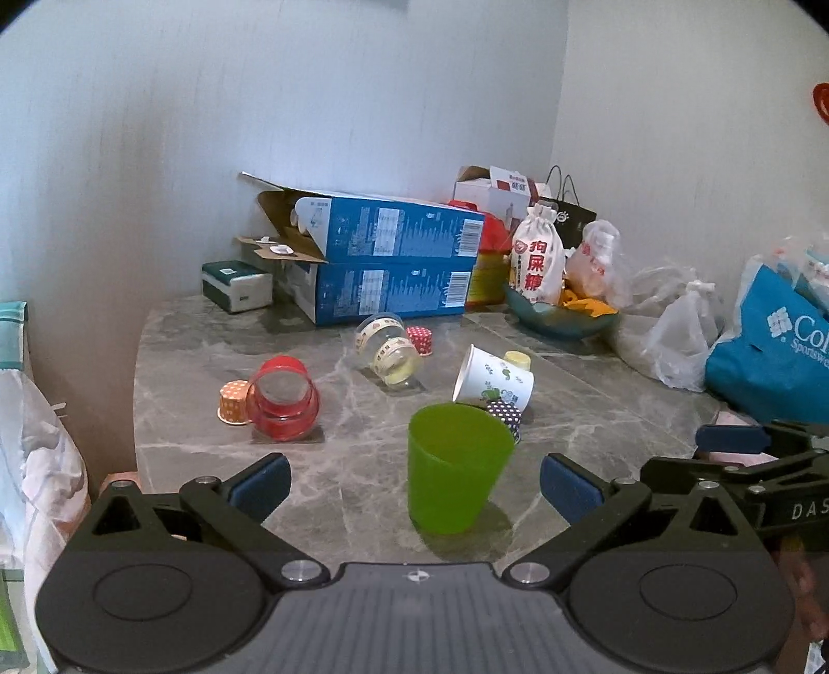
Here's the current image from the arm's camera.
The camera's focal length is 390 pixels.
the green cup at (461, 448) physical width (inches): 2.6
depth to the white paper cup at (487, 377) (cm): 42.5
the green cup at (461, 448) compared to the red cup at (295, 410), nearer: green cup
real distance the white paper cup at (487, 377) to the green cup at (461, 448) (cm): 16.4
